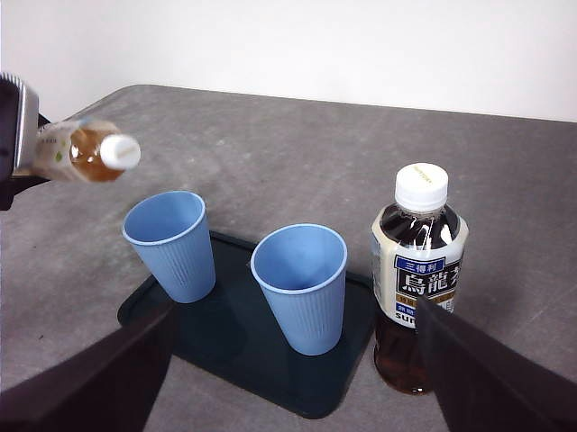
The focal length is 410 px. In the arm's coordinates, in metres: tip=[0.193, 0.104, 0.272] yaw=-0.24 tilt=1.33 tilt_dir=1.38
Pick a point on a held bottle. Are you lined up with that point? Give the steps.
Held bottle: pixel (77, 151)
Where the gripper would land if it went straight down: below the picture
Error right in the picture ≈ -0.152 m
Error up in the picture ≈ 0.166 m
Picture right, in the arm's axes = (cos(yaw), sin(yaw)) = (cos(-0.24), sin(-0.24)) = (0.971, -0.238)
Picture up, in the arm's axes = (-sin(yaw), cos(yaw)) = (0.238, 0.971)
Move = error right · picture right + error up · picture up = -0.152 · (0.971, -0.238) + 0.166 · (0.238, 0.971) = (-0.108, 0.197) m
Goal = tip + move = (0.193, 0.104) + (-0.108, 0.197) = (0.085, 0.301) m
Distance to move = √((-0.108)² + 0.197²) = 0.225 m
Lined up (within 0.02 m)? 0.225 ≥ 0.02, so no
